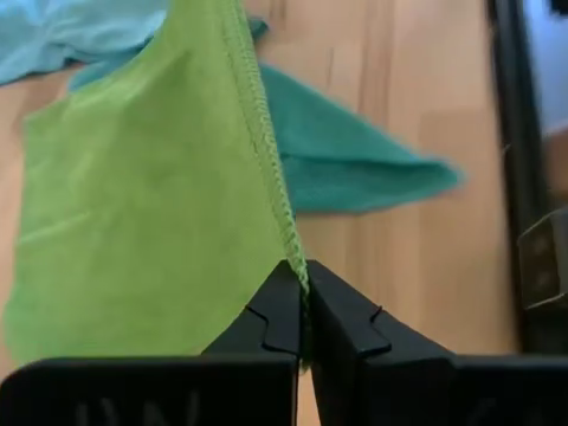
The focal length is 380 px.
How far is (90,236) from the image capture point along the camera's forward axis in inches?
12.35

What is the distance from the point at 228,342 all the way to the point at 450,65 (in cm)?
31.3

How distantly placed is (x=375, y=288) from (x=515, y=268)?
3.25 inches

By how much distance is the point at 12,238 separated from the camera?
0.336m

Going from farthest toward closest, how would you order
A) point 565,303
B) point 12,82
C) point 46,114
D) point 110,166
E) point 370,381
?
point 12,82
point 46,114
point 110,166
point 565,303
point 370,381

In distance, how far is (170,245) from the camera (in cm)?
29.3

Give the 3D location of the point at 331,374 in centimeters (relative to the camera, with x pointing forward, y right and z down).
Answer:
(7.4, 0.9, 3.1)

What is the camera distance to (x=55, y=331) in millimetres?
288

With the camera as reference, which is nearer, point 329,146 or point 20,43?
point 329,146

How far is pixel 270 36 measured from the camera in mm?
365

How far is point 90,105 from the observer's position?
36.6 cm

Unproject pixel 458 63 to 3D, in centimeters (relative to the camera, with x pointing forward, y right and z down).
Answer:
(30.6, 13.5, -11.7)

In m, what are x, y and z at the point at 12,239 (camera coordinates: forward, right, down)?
(0.335, -0.250, 0.025)

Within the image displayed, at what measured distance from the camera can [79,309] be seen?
0.957ft

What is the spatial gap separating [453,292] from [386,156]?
0.104 m

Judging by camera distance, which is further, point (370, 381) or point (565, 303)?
point (565, 303)

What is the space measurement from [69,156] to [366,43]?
293mm

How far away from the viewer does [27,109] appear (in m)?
0.407

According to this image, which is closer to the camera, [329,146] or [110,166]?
[329,146]

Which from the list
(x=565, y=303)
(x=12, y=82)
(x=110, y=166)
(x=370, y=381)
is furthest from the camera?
(x=12, y=82)

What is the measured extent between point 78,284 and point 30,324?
5.1 cm

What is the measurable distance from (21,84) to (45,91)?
1.77 inches

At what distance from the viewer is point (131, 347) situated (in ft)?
0.890
